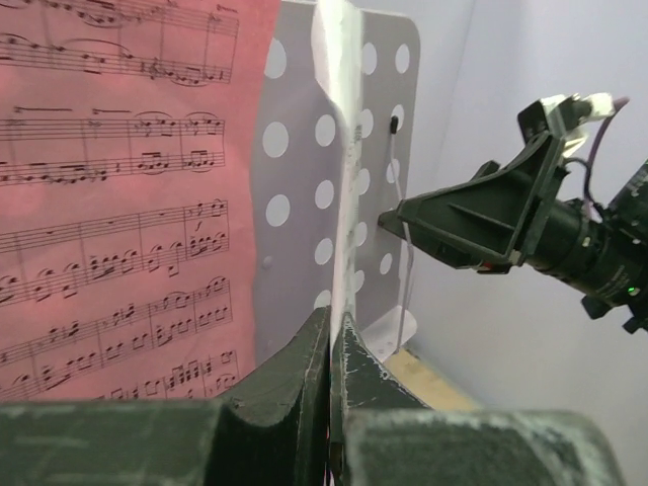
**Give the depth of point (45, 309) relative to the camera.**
From the lens, point (45, 309) is about 7.3 in away.

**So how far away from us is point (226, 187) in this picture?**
Point (226, 187) appears at a camera distance of 8.9 in.

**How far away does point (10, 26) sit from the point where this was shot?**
From the lens, point (10, 26) is about 5.6 in away.

